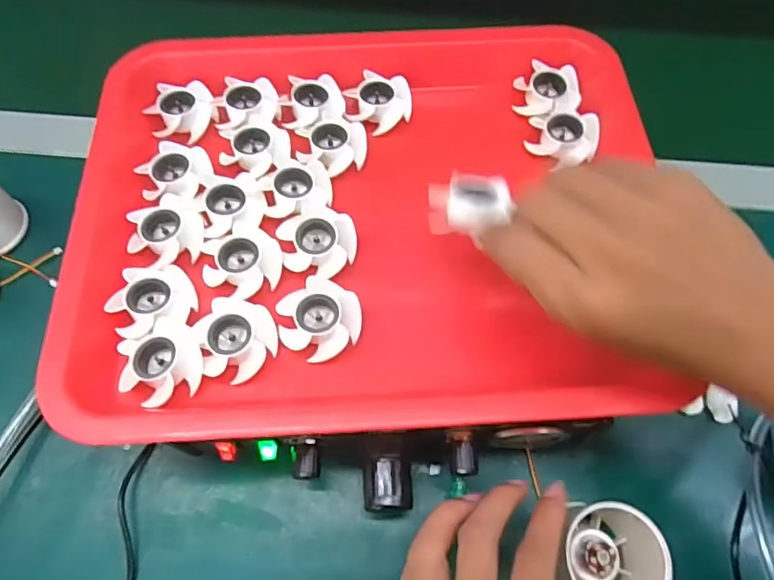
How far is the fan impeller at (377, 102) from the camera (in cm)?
36.2
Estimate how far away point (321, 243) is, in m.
0.306
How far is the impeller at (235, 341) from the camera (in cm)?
29.1
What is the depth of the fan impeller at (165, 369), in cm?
28.3
